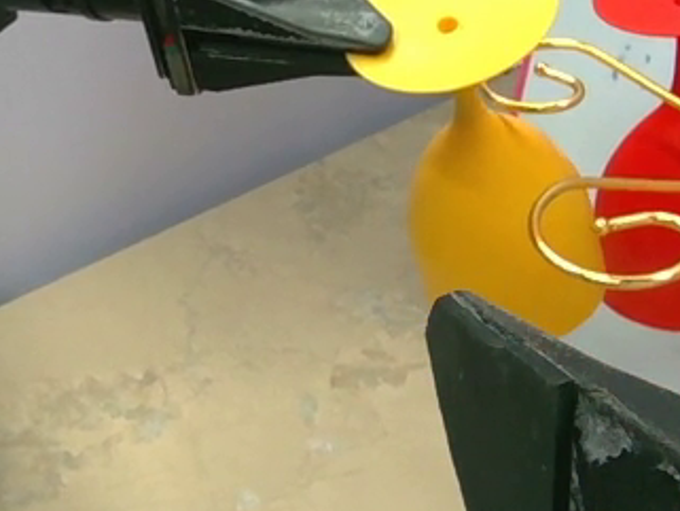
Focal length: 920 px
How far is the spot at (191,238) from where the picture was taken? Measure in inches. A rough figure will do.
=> around 36 inches
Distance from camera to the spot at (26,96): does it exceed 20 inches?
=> yes
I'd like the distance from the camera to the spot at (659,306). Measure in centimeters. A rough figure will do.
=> around 49 centimeters
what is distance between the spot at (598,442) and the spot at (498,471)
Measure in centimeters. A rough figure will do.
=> around 3 centimeters
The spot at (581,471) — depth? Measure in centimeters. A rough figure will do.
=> around 10 centimeters
